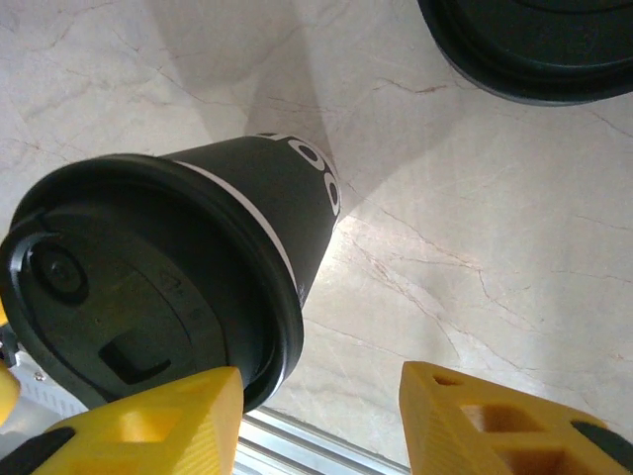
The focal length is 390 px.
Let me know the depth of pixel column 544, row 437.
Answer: 2.3 inches.
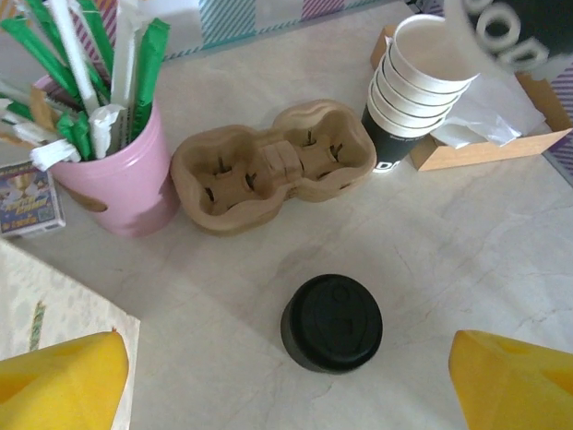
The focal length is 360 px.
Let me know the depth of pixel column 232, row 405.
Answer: 13.8 inches.
